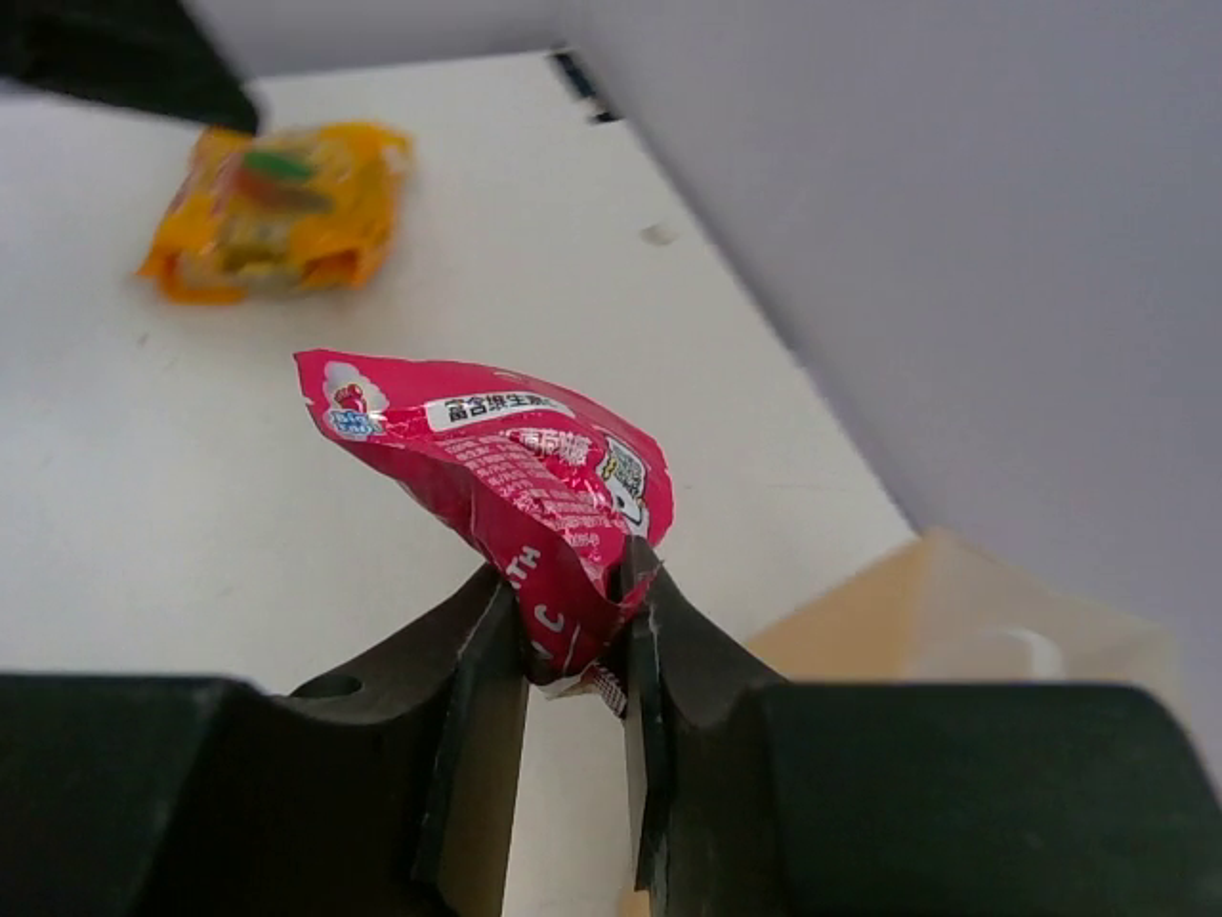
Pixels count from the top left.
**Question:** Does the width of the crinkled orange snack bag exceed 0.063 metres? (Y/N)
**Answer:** Y

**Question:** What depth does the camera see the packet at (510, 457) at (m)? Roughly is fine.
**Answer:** 0.12

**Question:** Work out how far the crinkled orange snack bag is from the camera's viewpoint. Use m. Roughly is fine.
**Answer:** 0.51

